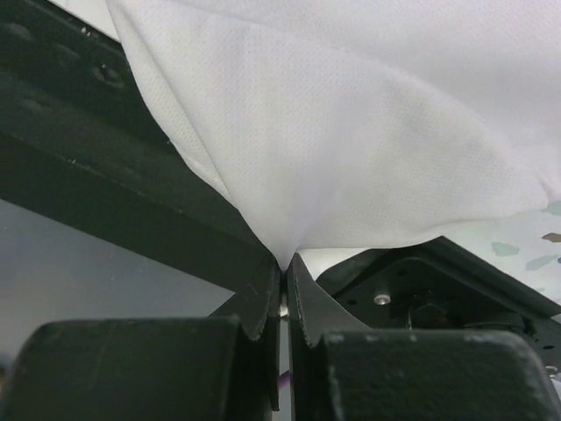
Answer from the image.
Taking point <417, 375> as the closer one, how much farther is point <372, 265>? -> about 16.2 cm
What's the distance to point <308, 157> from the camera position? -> about 13.1 cm
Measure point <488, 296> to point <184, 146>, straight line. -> about 19.0 cm
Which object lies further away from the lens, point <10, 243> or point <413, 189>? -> point <10, 243>
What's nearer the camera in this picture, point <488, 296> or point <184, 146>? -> point <184, 146>
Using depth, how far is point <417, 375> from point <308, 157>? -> about 10.7 cm
